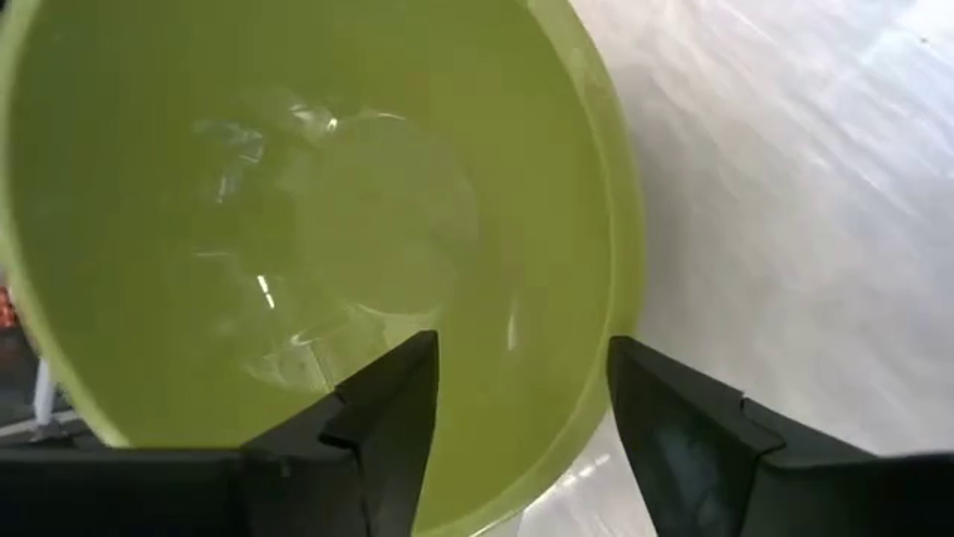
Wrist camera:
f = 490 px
[request] Going by the picture from the wrist, should the gripper shift up or shift down to point at the bright green bowl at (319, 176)?
[reply] up
[request] What is the projected distance from the fingertips to the bright green bowl along the approach direction in inches? Round it. Digits only.
[reply] 3
[request] Left of the end effector or right of it, where's the bright green bowl?
[reply] left
